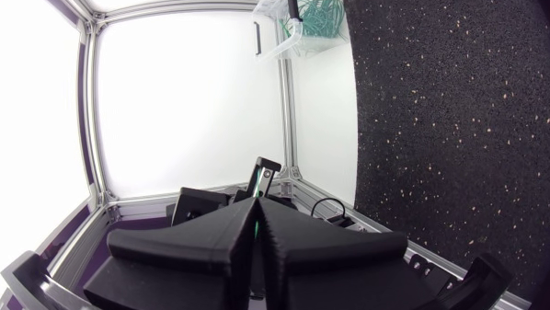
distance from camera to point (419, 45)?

Point (419, 45) has a depth from the camera of 26.5 centimetres.

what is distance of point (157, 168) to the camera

From the viewpoint of this photo, point (157, 168) is 66.3 centimetres away.

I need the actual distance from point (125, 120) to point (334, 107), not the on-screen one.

The real-world distance between point (125, 120) and point (334, 107) is approximately 68.7 centimetres.

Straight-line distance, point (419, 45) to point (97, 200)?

Point (419, 45) and point (97, 200) sit about 99.1 centimetres from each other.

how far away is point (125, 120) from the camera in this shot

Point (125, 120) lies at roughly 58.8 centimetres from the camera.

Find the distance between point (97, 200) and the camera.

Point (97, 200) is at a depth of 53.4 centimetres.

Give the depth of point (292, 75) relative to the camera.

The camera's distance to point (292, 75) comes out to 75.4 centimetres.

